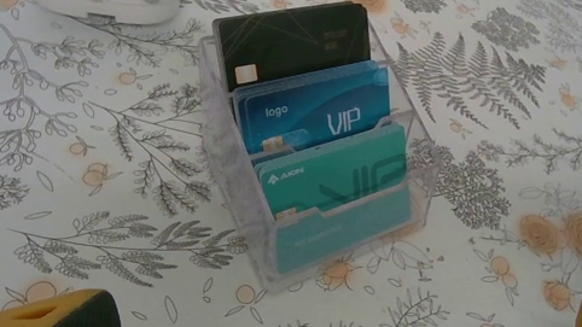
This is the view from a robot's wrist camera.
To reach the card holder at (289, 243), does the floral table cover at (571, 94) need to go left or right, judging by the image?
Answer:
left
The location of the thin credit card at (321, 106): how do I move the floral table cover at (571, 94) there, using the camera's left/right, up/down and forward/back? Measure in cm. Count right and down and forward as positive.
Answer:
-21.0, 2.0, -15.8
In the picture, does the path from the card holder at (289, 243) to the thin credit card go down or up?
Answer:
up
